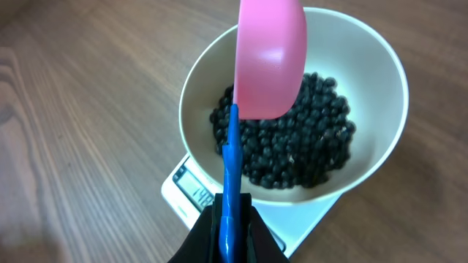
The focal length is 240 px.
- How much higher or lower than the tool line is the bowl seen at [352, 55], as seen by the wrist camera?
- Up by 4.7 centimeters.
- which way to nudge the arm for the pink scoop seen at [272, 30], left or right
- Right.
- How far left/right must the TCP travel to sit in line with the bowl?
- Right by 10.0 centimeters.
- How far does the camera sit from the bowl?
- 19.7 centimeters.
- I'd like the distance from the camera to the blue handle.
- 7.1 centimeters.
- Which way is the scale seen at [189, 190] from the fingertips, left or right, and how far?
- Left by 4.9 centimeters.
- What is the up/down distance the TCP must travel in the tool frame to align with the pink scoop?
- Up by 6.8 centimeters.
- How far does the hand have to reach forward to get level with the pink scoop?
- 4.4 centimeters.
